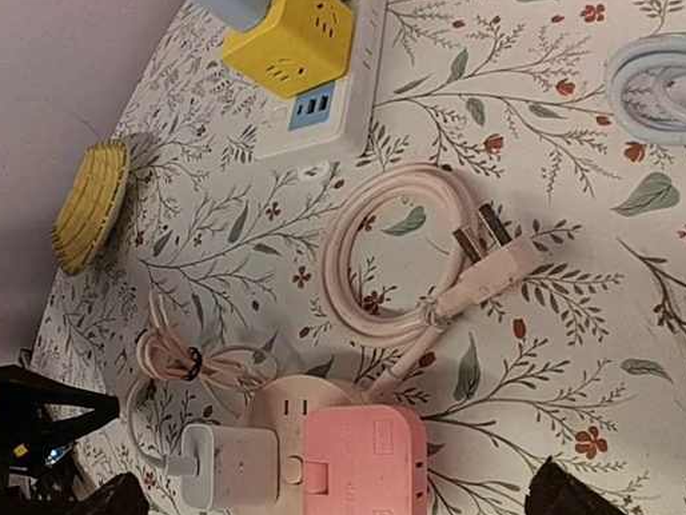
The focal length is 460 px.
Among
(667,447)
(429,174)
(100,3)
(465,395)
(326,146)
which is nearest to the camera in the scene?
(667,447)

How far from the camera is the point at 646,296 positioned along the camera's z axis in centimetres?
16.8

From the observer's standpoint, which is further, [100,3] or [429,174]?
[100,3]

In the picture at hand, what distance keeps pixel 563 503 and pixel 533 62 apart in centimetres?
23.8

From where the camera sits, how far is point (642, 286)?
0.170 meters

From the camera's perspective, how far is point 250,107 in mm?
387

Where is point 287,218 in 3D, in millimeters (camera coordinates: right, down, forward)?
(-38, -27, 311)

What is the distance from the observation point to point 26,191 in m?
0.567

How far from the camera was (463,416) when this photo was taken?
0.658 feet

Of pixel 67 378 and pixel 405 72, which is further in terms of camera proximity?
pixel 67 378

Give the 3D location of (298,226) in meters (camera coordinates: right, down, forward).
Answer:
(-0.030, -0.021, 0.303)

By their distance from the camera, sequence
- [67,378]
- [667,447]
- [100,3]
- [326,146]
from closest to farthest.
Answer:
[667,447] → [326,146] → [67,378] → [100,3]

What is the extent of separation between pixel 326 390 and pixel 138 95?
0.556 meters

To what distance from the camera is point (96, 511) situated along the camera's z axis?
71 millimetres

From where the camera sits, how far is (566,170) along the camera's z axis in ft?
0.678

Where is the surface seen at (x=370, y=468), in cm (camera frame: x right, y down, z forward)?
(1.1, 8.6, 17.1)

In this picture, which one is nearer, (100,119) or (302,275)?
(302,275)

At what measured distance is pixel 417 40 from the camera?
294 mm

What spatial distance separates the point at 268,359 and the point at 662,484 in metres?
0.231

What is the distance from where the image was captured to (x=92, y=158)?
0.538 m

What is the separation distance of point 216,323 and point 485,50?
0.263 m

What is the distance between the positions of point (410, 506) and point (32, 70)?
71.8 cm

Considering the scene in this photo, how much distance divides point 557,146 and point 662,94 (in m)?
0.064
